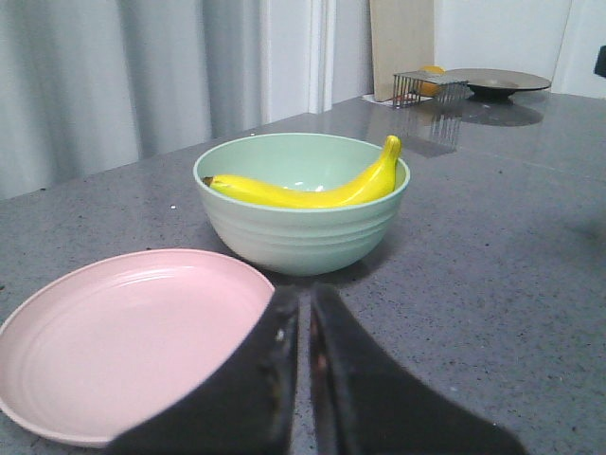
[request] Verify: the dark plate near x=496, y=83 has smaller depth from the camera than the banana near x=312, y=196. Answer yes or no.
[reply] no
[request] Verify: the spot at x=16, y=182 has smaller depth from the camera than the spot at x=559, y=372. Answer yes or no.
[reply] no
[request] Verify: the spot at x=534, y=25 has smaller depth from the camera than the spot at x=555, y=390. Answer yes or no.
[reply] no
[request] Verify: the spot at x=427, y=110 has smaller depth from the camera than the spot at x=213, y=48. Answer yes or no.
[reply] no
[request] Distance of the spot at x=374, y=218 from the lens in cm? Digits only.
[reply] 36.7
